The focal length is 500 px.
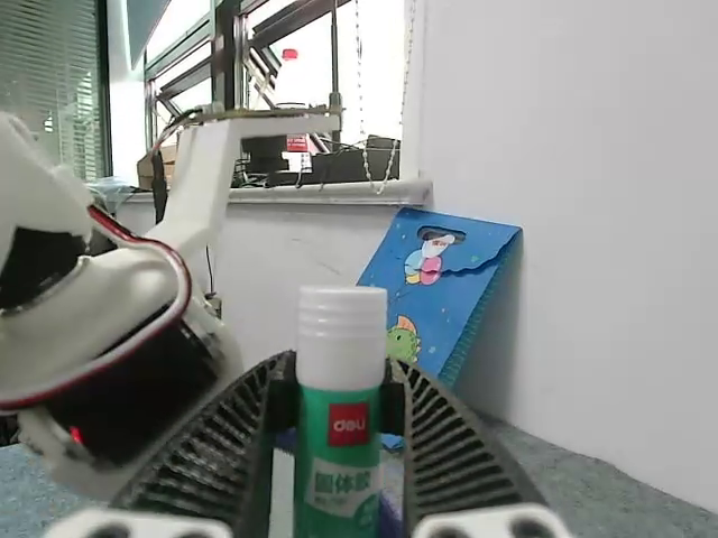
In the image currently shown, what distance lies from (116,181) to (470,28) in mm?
2188

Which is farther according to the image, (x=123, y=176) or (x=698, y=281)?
(x=123, y=176)

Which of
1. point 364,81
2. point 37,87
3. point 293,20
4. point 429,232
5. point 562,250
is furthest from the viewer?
point 37,87

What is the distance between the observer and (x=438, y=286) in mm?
560

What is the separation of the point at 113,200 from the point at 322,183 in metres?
1.784

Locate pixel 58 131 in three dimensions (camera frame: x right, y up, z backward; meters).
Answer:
(-1.543, 0.686, -2.516)

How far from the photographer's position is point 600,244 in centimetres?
47.6

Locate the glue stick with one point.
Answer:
(340, 427)

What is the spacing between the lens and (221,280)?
1.194 m

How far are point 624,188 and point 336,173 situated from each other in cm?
50.3

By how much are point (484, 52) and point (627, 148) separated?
21.0cm

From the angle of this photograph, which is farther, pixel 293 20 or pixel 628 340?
pixel 293 20

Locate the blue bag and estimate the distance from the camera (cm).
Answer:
(443,293), 55.0 cm

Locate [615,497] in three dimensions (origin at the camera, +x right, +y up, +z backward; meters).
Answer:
(0.207, -0.192, -0.430)

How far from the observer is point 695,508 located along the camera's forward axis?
1.362 ft

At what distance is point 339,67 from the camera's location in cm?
110.8

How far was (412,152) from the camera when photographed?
0.670 meters

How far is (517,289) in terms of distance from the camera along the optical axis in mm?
548

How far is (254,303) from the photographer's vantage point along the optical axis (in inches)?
41.86
